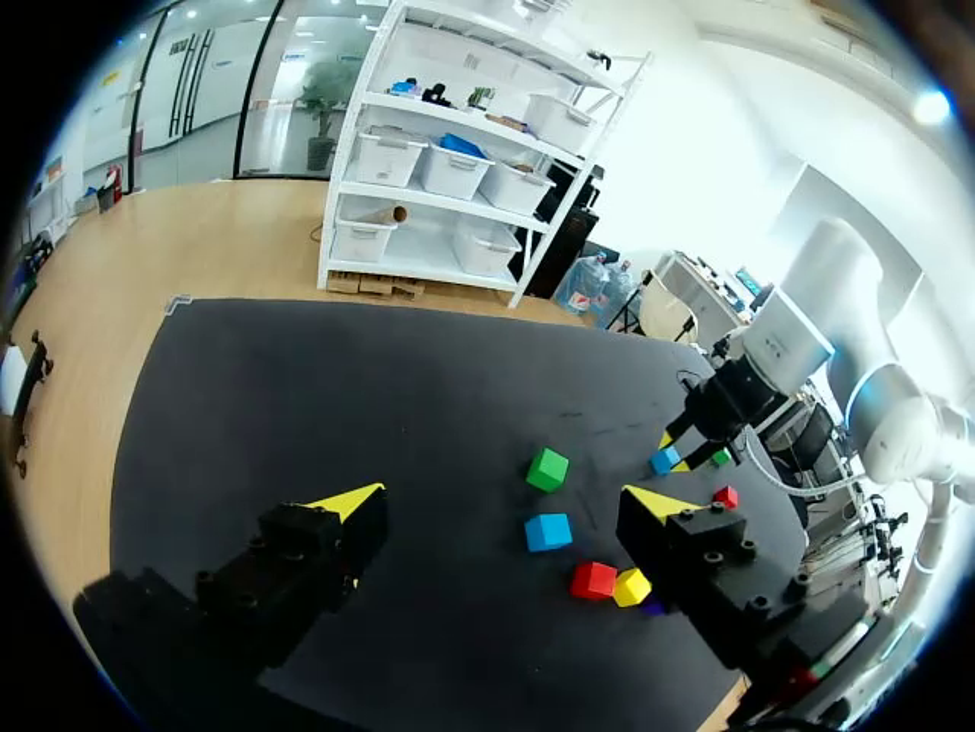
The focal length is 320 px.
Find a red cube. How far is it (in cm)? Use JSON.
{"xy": [594, 580], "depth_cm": 23.7}
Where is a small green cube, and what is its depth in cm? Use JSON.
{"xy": [546, 473], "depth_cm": 30.1}
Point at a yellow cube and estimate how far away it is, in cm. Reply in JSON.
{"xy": [631, 590], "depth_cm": 23.8}
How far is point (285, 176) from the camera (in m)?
2.06
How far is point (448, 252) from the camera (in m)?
1.75
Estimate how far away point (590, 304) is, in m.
2.16
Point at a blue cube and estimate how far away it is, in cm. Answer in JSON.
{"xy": [546, 532], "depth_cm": 25.5}
